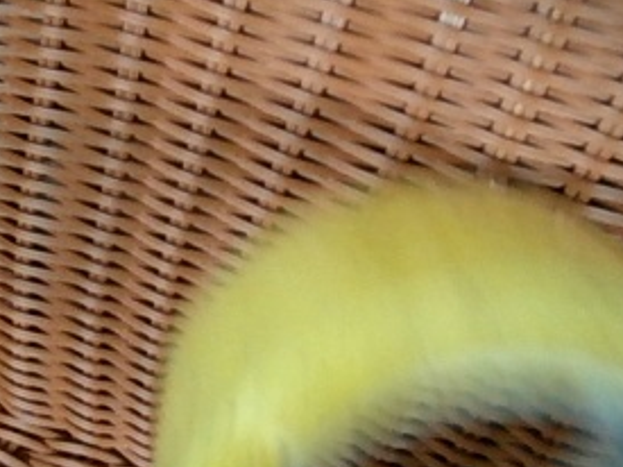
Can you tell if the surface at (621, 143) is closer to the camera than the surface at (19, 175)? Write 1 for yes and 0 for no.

1

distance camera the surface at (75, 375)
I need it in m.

0.251

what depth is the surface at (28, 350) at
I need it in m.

0.252

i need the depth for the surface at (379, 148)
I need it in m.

0.206

